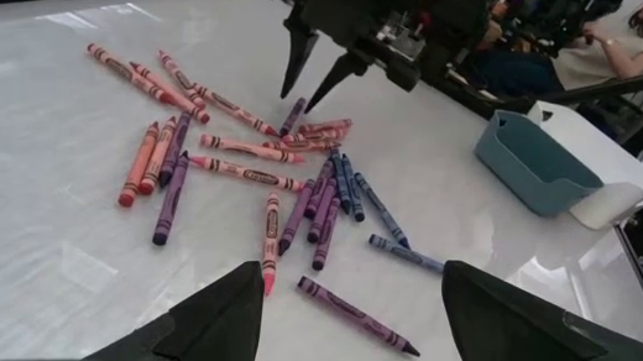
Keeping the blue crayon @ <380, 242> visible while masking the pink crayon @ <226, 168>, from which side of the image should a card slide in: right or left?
Left
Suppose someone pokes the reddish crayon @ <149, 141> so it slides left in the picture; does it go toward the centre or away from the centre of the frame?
Away from the centre
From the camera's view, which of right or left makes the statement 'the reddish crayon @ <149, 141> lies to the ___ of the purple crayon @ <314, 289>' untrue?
Right
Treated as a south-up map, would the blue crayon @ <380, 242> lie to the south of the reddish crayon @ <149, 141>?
No
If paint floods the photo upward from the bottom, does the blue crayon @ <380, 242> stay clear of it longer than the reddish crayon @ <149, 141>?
No
